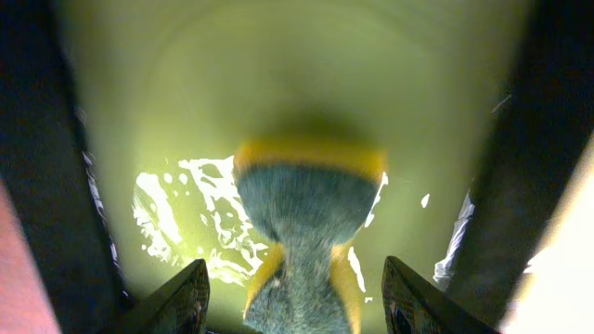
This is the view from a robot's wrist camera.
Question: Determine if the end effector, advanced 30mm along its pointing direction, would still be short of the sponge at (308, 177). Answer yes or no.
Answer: no

